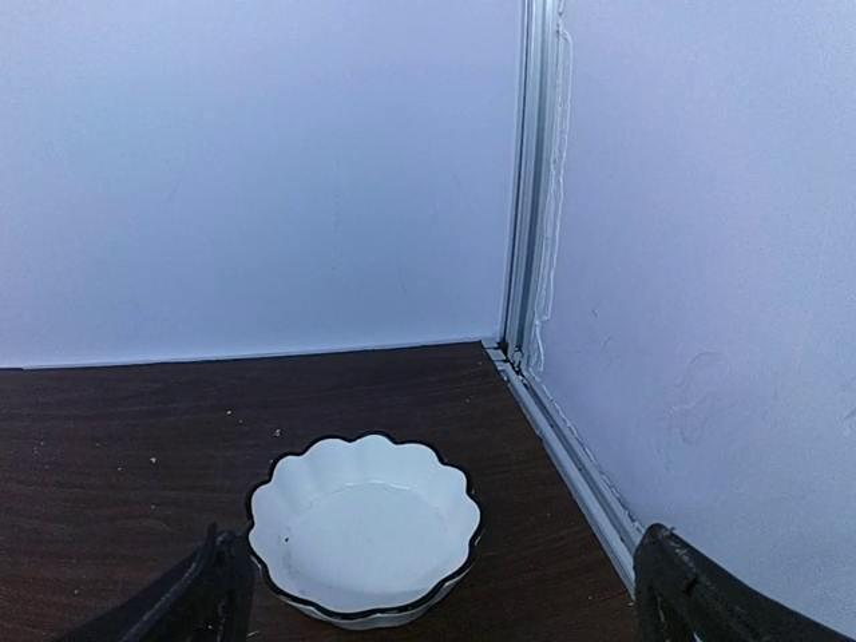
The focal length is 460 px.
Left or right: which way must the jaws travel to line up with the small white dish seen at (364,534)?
left

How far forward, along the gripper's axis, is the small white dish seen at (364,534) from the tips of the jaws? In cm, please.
12.5 cm

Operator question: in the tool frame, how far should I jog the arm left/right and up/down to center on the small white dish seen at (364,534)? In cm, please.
left 4.7 cm and down 14.6 cm

